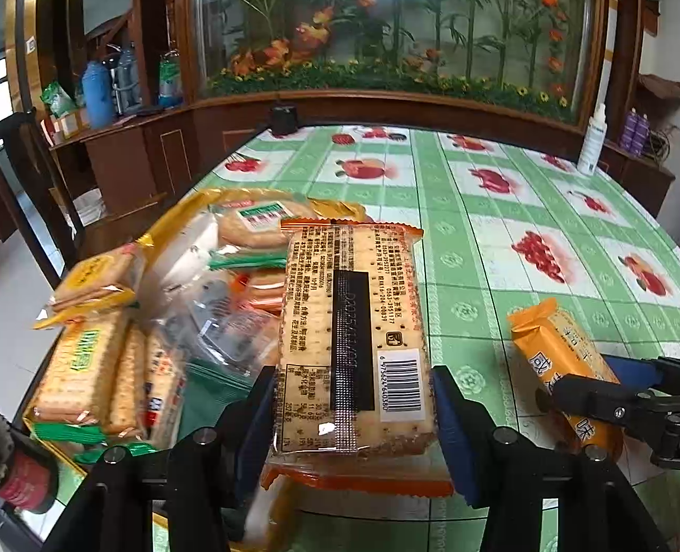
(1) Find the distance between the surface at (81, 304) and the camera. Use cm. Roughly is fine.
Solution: 15 centimetres
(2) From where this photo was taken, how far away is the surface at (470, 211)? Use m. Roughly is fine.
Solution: 0.37 metres
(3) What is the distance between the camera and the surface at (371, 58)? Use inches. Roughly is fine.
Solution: 43 inches
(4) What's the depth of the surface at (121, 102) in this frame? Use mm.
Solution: 1164 millimetres
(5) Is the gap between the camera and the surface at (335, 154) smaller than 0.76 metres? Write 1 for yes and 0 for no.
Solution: 1
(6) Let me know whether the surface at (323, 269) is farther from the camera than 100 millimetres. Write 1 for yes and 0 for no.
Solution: 1
